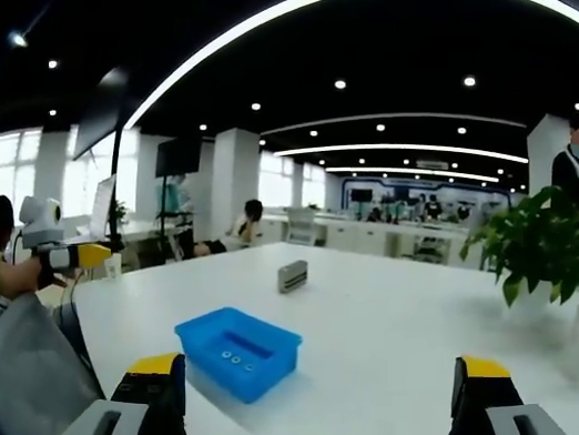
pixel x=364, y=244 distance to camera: 2.70 m.
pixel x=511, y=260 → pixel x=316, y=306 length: 0.47 m.
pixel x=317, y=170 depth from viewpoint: 5.90 m.
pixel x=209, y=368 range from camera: 0.26 m.
